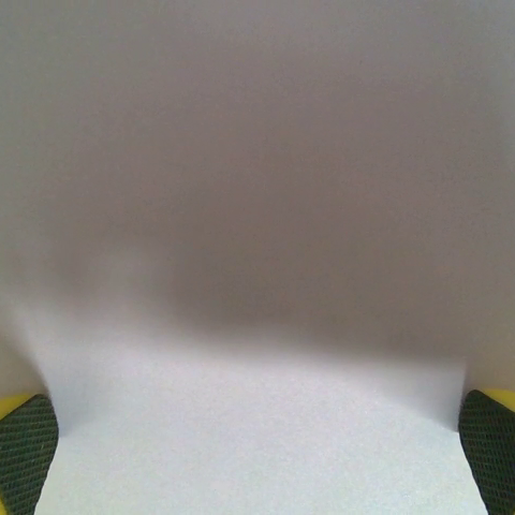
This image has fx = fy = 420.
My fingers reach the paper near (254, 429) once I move 0.0 centimetres left, 0.7 centimetres down and 0.1 centimetres forward.
